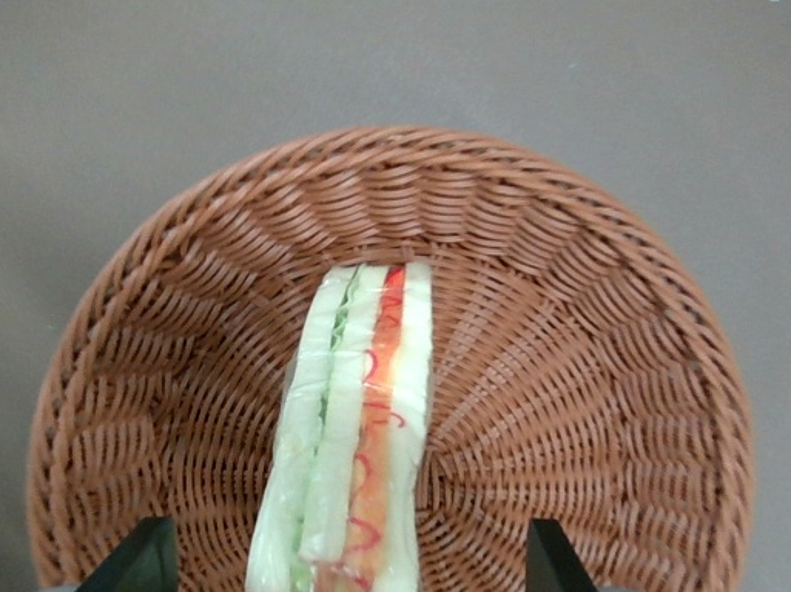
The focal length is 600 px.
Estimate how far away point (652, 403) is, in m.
0.27
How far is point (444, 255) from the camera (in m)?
0.27
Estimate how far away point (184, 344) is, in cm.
26.7
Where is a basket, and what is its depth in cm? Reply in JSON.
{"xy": [589, 398], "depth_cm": 28.3}
